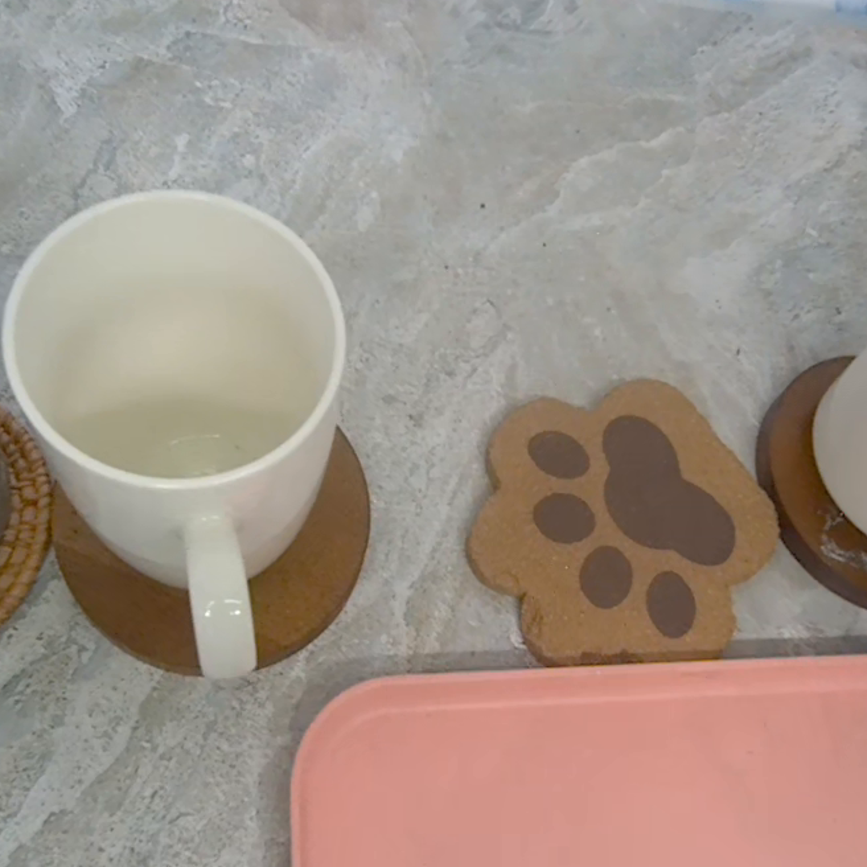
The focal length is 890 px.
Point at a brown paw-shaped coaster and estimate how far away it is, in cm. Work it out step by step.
Pixel: (631, 518)
Endpoints: (473, 528), (773, 515)
Size in the image = √((773 - 473)² + (528 - 515)²) = 300 px
Physical size ≈ 11.9 cm
Depth = focal length × physical size / size in the image = 890 × 11.9 / 300 = 35.3 cm
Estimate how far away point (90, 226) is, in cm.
22.6
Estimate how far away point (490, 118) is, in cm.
41.0
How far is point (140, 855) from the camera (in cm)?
27.2
